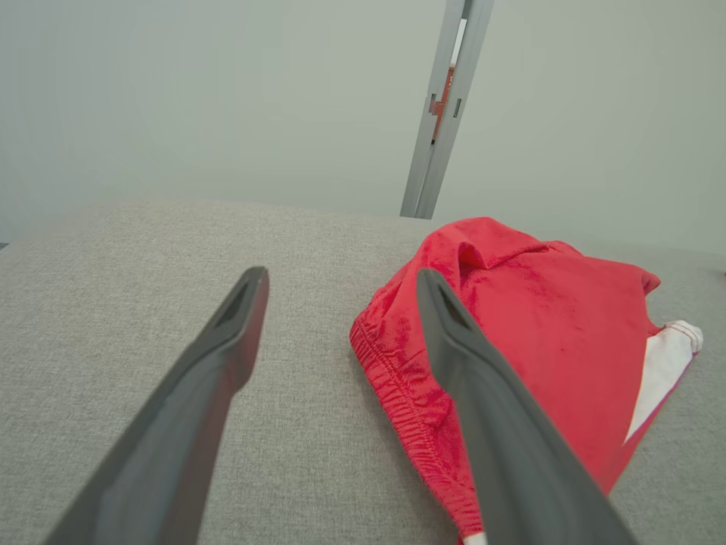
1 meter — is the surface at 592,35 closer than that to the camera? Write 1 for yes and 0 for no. 1
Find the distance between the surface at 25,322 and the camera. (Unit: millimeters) That's 244 millimeters.
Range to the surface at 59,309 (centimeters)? Close to 25.8 centimeters.
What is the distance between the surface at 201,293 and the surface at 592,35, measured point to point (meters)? Approximately 0.818 meters.
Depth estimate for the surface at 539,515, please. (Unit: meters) Roughly 0.058 meters from the viewpoint.
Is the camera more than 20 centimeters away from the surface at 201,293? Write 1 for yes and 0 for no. 1
